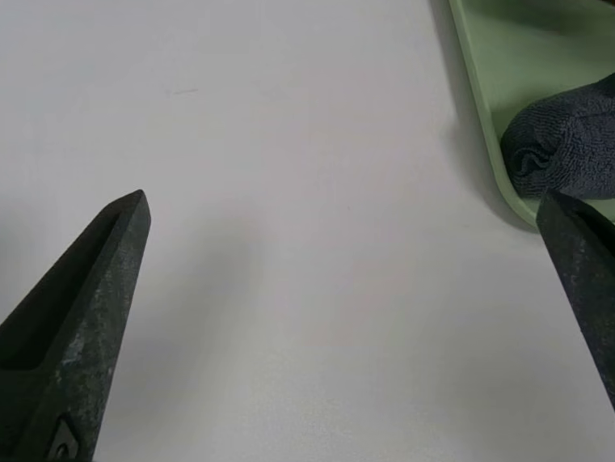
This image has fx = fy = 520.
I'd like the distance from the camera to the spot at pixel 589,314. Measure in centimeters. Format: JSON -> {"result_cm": 10.1}
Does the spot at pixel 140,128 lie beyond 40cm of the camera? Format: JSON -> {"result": false}
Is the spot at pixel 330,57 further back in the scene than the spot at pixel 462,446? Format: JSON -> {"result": true}
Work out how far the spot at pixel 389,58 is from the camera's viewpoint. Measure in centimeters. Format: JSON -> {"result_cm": 28.2}
